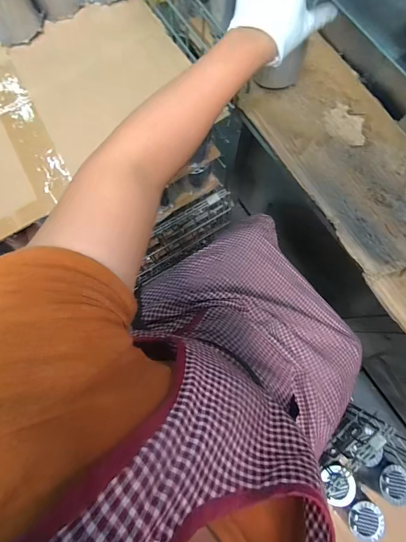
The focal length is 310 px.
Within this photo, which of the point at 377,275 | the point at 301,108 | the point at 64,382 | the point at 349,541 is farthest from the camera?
the point at 349,541

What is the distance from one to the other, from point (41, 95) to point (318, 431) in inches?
28.96

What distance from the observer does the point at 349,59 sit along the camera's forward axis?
51.4cm

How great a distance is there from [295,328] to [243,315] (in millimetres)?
108

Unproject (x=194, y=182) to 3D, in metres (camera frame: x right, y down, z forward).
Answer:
(-0.020, -0.219, 0.747)

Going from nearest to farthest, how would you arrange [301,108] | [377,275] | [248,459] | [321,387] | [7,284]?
[7,284], [248,459], [377,275], [301,108], [321,387]

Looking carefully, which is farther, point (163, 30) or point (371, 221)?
point (163, 30)

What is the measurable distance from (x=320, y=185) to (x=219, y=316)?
267mm

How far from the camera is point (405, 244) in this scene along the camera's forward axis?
45.9 centimetres

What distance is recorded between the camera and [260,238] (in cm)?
66.9

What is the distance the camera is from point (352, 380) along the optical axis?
59.8 cm

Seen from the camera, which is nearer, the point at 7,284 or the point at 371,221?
the point at 7,284

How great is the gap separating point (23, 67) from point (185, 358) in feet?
1.965

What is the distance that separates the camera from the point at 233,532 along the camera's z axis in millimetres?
225

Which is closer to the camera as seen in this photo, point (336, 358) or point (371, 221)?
point (371, 221)

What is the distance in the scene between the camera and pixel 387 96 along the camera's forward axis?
502 millimetres

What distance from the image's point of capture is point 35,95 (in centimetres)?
53.3

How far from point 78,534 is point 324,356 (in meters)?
0.517

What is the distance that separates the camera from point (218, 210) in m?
0.898

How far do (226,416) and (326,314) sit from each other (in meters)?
0.467

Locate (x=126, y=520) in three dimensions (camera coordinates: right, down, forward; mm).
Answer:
(-36, 118, 153)

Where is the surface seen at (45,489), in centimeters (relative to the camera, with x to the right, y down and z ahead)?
(-6.8, 9.4, 13.9)

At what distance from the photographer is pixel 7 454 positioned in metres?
0.132
